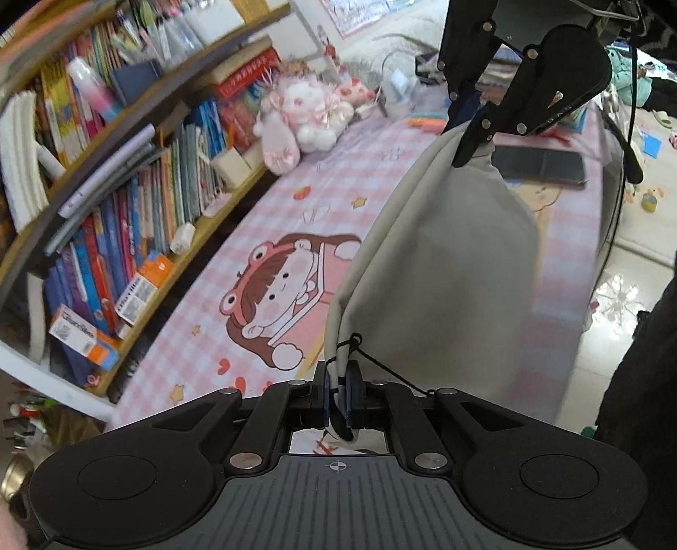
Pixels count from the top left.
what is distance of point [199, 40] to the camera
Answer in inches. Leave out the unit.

16.1

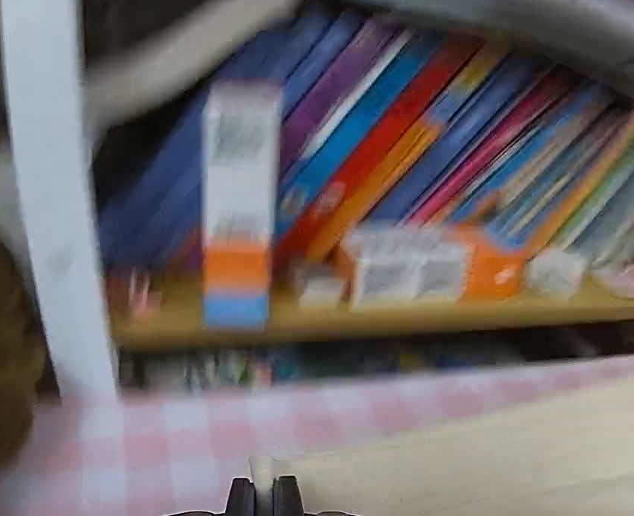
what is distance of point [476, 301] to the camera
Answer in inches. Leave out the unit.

16.3

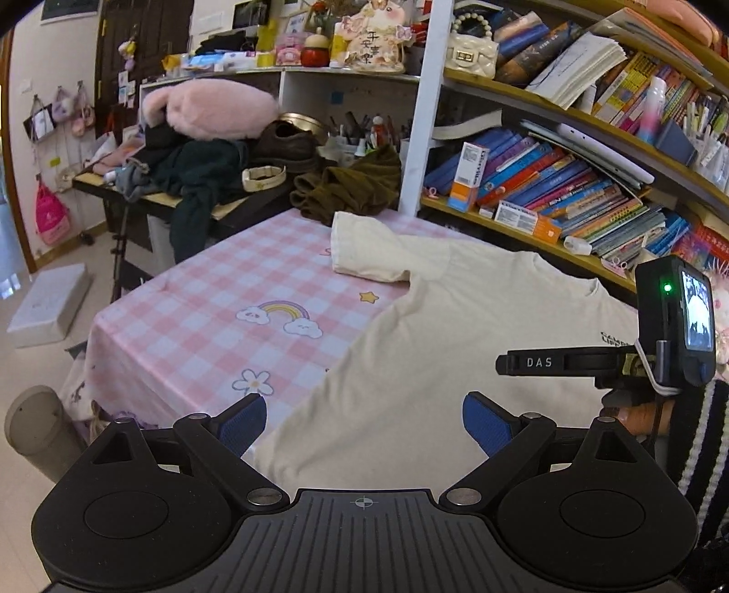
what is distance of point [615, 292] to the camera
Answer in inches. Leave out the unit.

24.0

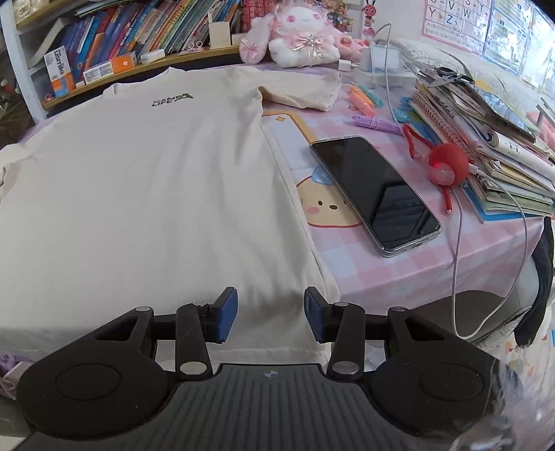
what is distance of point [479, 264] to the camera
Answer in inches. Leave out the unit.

8.2

